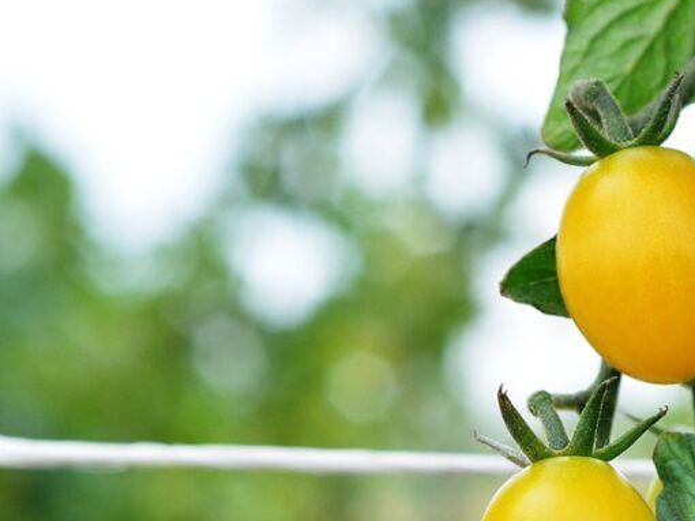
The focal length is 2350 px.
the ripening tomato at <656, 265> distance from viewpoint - 37 cm.
